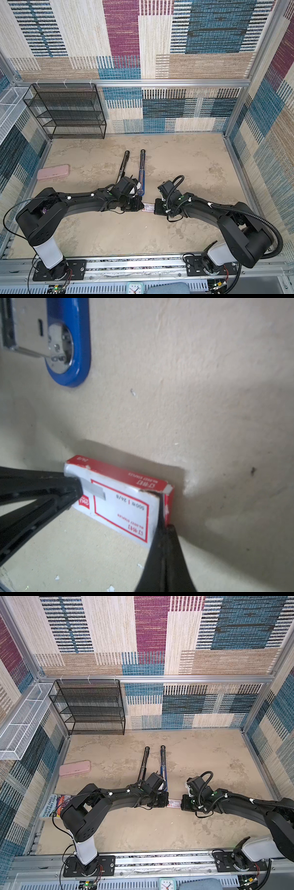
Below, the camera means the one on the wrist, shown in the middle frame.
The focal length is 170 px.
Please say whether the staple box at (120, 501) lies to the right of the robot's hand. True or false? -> false
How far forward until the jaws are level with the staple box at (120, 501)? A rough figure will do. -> About 1cm along the axis.
